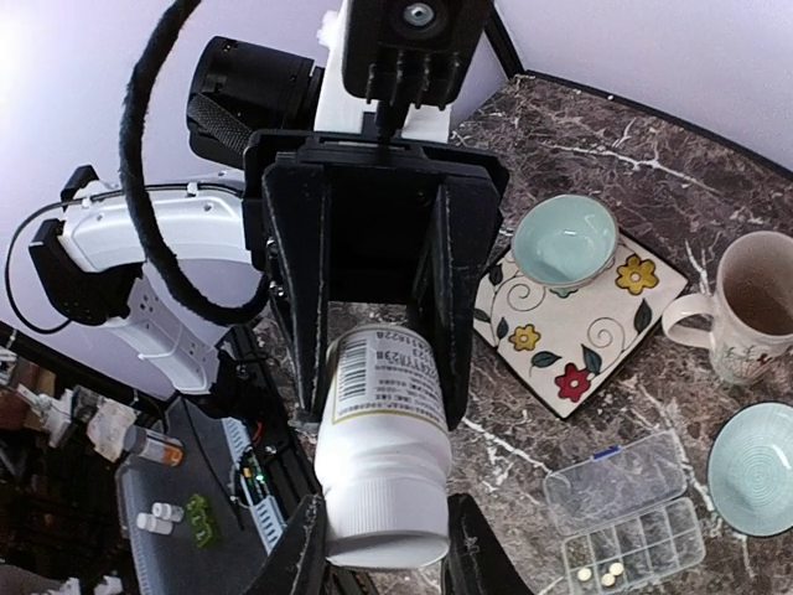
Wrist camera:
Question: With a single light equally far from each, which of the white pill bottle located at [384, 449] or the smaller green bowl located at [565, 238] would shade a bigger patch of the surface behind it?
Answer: the smaller green bowl

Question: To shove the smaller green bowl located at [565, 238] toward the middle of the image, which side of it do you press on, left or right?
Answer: right

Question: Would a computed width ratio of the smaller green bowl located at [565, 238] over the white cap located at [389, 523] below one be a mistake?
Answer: yes

